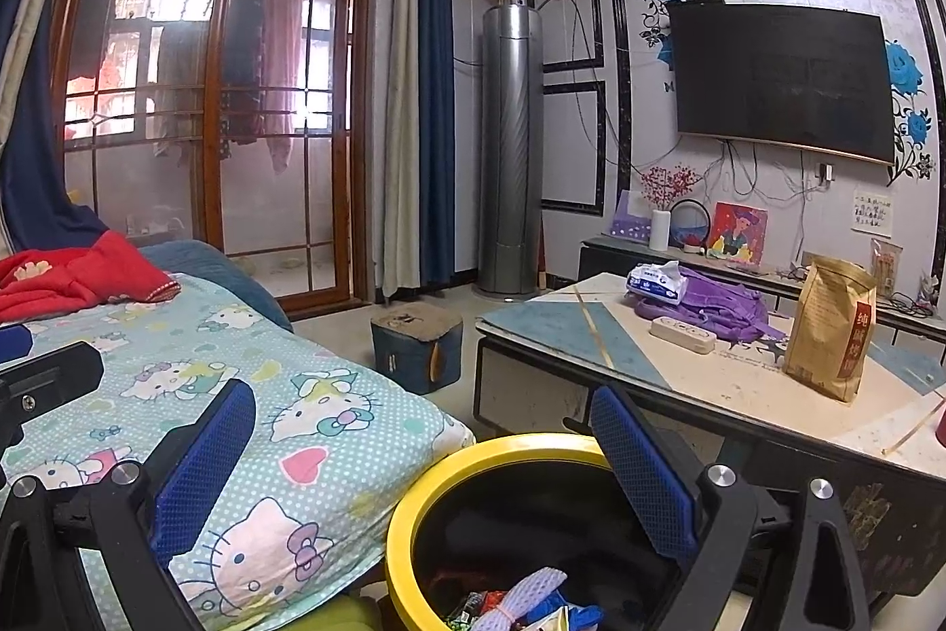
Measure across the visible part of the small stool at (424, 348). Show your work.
True size ≈ 31.1 cm
Endpoints: (374, 348), (461, 348)
Size in pixels = 461 − 374 = 87 px
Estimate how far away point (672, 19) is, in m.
1.607
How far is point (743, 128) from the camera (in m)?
1.477
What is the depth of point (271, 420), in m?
0.324
